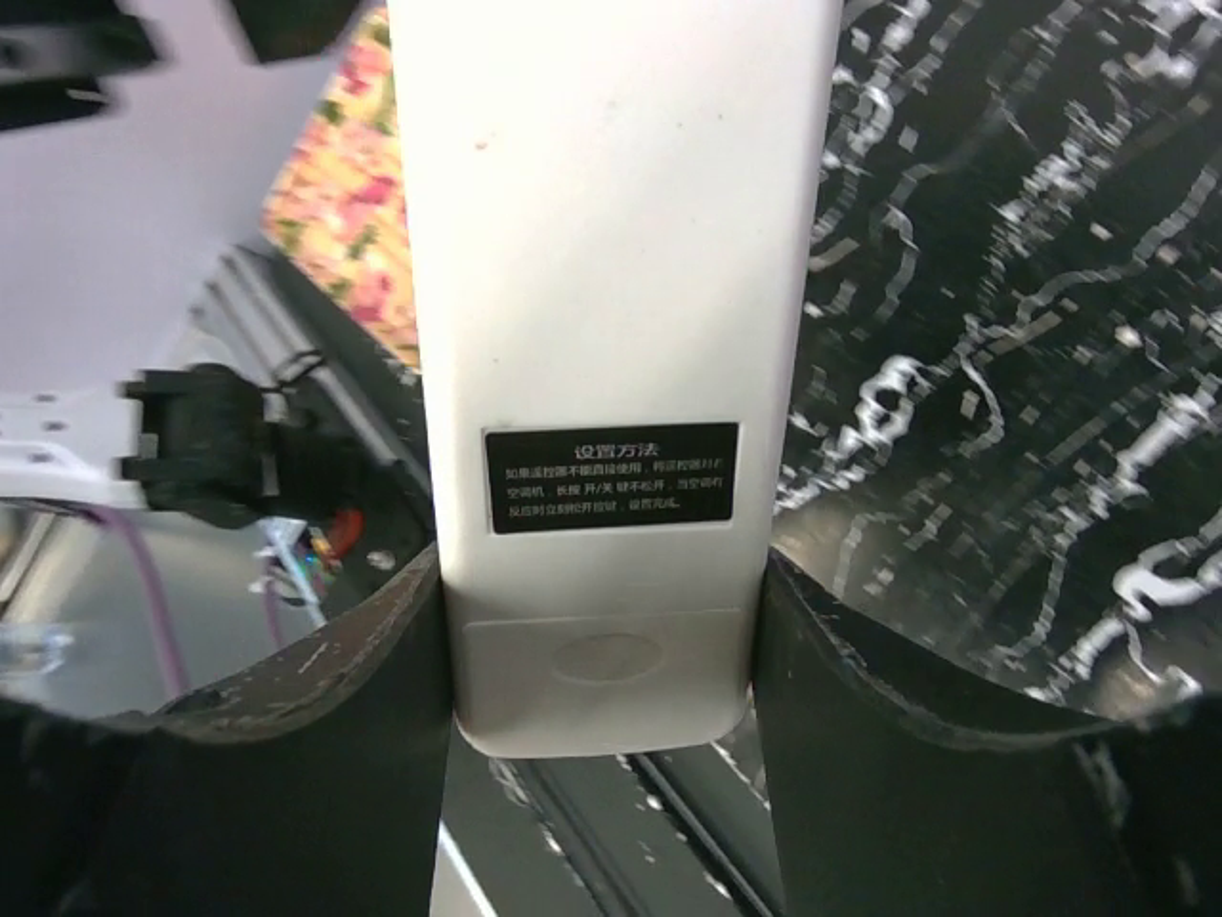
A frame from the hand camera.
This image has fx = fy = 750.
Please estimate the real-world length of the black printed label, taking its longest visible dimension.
around 0.036 metres
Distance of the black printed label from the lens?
around 0.110 metres
